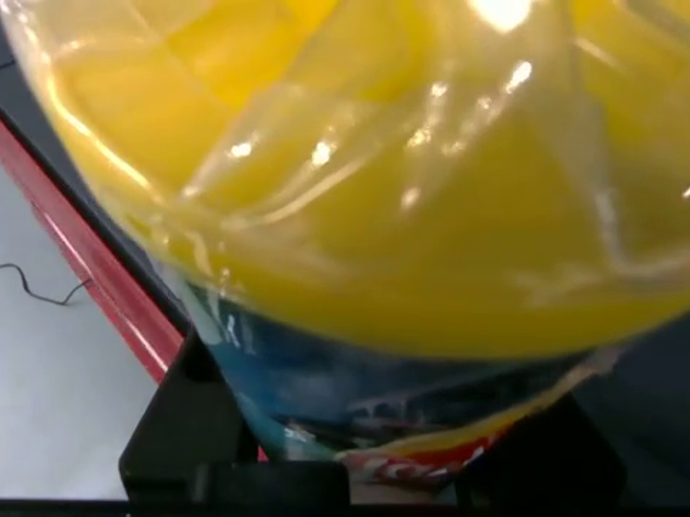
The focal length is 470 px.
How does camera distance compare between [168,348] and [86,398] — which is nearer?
[168,348]

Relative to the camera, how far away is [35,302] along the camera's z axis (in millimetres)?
1295

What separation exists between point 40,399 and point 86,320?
0.230m

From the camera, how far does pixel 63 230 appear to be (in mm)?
354

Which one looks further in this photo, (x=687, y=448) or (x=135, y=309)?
(x=135, y=309)

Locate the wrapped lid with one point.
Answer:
(423, 171)

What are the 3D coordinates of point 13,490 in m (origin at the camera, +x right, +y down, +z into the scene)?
(-0.781, 0.549, 1.040)

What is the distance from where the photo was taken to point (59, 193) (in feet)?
1.179

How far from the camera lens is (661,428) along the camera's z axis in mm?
249

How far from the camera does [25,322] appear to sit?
4.145 feet

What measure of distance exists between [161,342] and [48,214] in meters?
0.173

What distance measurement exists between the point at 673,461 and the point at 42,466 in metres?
1.288

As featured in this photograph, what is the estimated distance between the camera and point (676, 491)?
0.764 ft

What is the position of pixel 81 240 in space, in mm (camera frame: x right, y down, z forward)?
(-202, -14, 343)

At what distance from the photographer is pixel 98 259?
33.1 centimetres

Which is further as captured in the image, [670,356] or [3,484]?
[3,484]

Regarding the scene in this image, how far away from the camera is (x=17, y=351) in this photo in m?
1.222

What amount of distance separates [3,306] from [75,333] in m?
0.265
